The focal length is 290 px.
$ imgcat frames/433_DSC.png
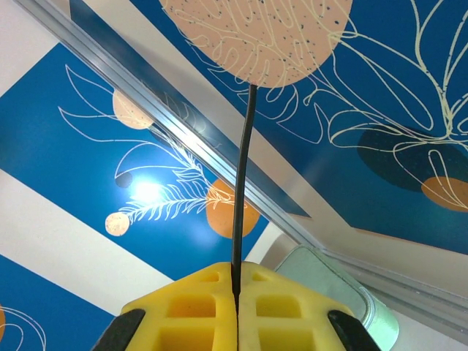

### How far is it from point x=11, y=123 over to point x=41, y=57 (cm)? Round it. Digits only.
14

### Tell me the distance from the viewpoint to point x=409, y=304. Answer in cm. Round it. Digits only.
51

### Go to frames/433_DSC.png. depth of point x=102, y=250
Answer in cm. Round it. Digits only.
59

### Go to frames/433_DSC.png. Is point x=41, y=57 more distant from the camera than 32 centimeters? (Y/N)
Y

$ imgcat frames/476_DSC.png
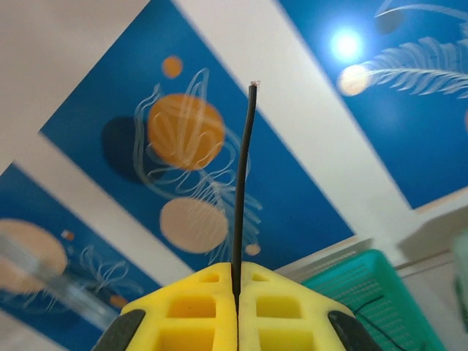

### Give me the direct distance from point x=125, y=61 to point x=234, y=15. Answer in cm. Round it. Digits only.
21

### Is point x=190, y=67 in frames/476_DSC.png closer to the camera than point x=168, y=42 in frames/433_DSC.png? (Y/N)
N

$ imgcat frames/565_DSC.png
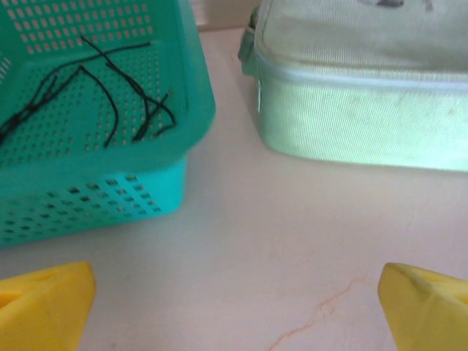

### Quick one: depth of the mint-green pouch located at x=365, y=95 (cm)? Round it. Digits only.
19

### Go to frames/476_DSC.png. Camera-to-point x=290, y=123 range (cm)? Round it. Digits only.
53

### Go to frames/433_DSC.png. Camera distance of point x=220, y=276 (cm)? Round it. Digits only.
8

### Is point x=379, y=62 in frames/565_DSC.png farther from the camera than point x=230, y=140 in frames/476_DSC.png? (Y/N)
N

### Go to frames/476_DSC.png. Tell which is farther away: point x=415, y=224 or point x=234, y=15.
point x=415, y=224

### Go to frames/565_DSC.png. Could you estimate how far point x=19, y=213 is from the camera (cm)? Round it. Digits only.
17

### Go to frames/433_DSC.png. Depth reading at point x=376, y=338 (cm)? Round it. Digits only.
46

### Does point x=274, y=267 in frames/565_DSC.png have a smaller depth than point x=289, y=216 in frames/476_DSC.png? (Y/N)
Y

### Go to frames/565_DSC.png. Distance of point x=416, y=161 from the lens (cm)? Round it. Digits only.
23

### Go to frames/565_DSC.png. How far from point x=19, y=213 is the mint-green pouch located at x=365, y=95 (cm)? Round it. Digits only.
23

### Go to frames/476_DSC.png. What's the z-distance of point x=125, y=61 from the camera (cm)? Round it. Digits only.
52

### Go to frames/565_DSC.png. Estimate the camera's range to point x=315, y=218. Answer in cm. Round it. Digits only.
22

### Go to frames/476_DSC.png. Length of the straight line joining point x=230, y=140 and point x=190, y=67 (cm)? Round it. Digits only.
16

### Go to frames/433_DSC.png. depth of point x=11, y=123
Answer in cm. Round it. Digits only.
53

